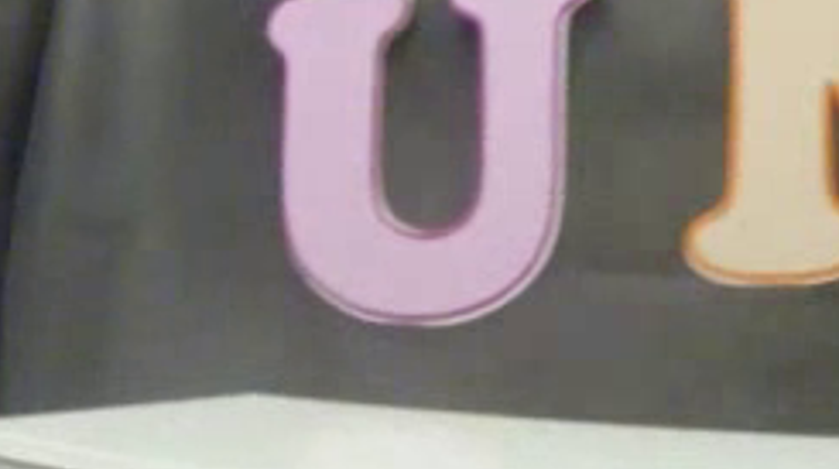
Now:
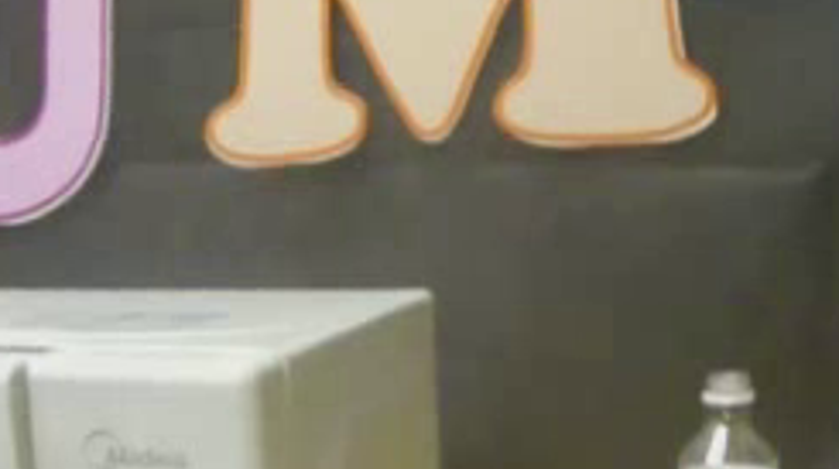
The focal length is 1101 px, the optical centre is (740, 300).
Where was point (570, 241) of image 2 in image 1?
out of view
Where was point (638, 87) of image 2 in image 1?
out of view
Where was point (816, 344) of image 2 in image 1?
out of view
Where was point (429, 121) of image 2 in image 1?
out of view
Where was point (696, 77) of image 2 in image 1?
out of view
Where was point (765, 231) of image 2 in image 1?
out of view
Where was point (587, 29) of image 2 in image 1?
out of view
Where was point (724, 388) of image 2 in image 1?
out of view
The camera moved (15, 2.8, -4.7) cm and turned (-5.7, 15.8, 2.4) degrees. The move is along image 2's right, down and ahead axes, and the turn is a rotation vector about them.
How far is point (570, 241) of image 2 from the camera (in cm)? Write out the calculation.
Same point in image 1: out of view, so can't triangulate
Estimated depth ≈ 73.5 cm
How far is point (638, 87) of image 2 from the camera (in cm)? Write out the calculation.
Same point in image 1: out of view, so can't triangulate
Estimated depth ≈ 72.5 cm
